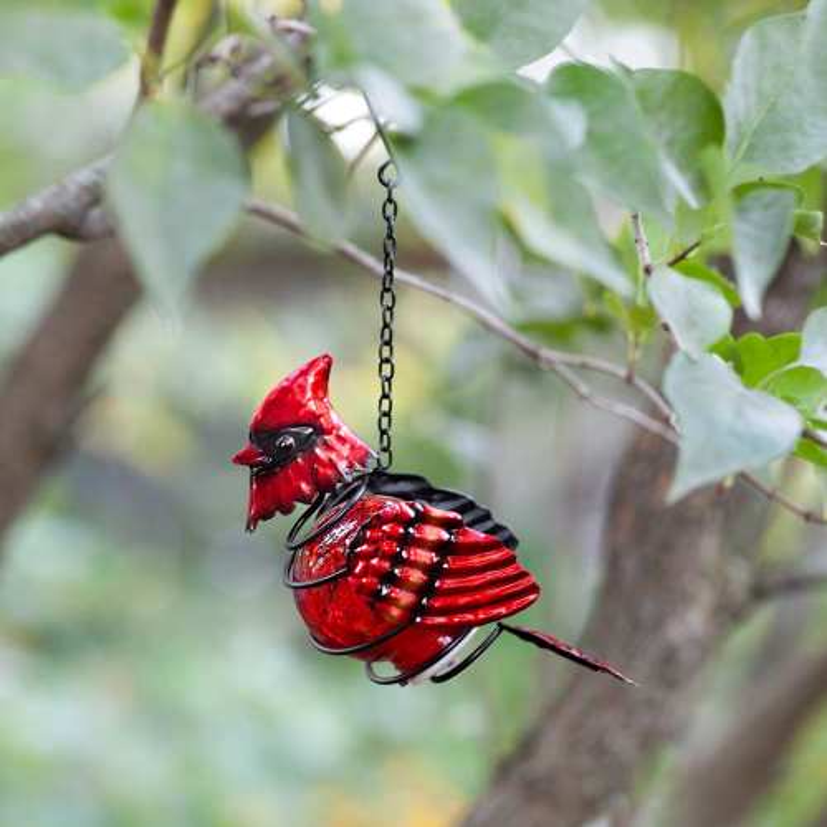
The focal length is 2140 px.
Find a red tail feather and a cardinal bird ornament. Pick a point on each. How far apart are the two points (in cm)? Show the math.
Red tail feather: at (564, 650), depth ~ 75.1 cm
Cardinal bird ornament: at (382, 544), depth ~ 73.5 cm
Offset across the image ~ 7.4 cm
Depth offset = 75.1 - 73.5 = 1.6 cm
Straight-line distance = sqrt(offset across the image**2 + depth offset**2) = sqrt(7.4**2 + 1.6**2) = 7.6 cm
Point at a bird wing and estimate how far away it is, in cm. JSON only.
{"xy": [437, 568], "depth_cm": 73.3}
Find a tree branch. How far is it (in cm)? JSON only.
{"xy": [495, 326], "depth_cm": 82.8}
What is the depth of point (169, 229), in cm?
53.8
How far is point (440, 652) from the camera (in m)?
0.750
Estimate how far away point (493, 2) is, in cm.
60.6
